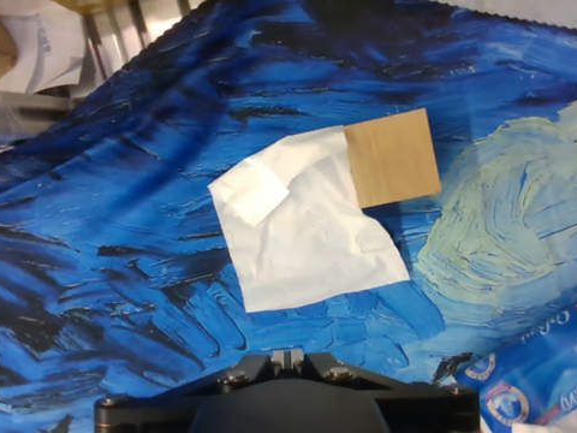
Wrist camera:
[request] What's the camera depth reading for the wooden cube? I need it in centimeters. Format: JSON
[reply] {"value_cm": 38.1}
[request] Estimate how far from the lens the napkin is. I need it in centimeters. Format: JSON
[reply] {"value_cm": 43.6}
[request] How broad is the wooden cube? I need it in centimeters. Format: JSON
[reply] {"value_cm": 5.8}
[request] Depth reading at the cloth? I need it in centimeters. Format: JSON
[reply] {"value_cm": 46.3}
